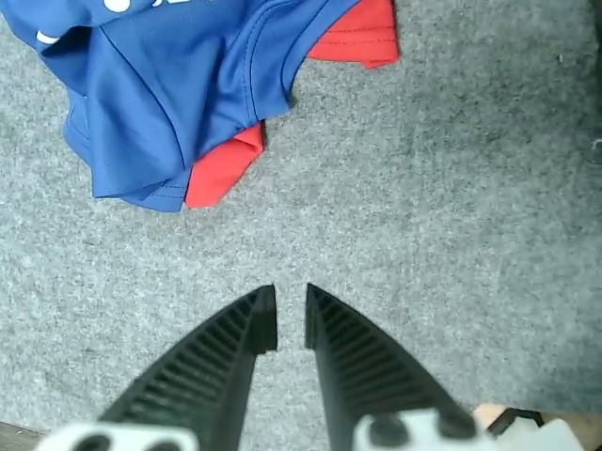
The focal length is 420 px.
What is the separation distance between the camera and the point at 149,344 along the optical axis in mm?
302

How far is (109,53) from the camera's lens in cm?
19.7

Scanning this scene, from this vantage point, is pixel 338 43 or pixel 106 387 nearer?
pixel 338 43

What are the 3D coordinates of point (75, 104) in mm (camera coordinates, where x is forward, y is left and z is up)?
(253, 133, 72)

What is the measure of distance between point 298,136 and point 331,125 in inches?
0.82

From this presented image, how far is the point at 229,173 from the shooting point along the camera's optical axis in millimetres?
257

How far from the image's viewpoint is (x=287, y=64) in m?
0.241

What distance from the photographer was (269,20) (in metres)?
0.217

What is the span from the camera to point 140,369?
0.307 m

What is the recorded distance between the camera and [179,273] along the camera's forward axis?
0.288 m

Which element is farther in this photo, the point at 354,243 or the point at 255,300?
the point at 354,243

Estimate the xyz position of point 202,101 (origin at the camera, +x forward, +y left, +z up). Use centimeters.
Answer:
(22.8, 5.2, 6.7)

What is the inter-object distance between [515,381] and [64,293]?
306 millimetres

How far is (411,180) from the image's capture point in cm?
24.3

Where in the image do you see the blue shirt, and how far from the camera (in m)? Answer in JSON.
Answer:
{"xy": [180, 85], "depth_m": 0.220}

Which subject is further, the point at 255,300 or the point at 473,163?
the point at 473,163

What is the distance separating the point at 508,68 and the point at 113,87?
0.659 ft

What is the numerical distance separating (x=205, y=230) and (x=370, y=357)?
0.656 ft
